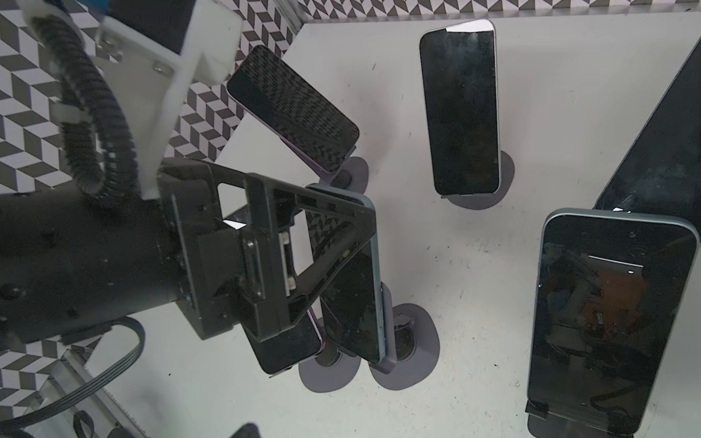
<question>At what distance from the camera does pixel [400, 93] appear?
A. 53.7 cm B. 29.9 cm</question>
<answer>A.</answer>
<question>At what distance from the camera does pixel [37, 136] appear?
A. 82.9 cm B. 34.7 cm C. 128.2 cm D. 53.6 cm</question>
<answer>D.</answer>
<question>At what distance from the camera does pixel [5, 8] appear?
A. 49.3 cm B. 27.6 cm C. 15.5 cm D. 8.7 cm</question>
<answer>A.</answer>
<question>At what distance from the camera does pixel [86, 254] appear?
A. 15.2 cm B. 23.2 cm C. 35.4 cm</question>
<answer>A.</answer>
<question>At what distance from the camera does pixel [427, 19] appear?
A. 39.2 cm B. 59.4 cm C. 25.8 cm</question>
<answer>B.</answer>
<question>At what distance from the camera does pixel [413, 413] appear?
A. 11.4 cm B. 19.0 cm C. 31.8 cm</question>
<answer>C.</answer>
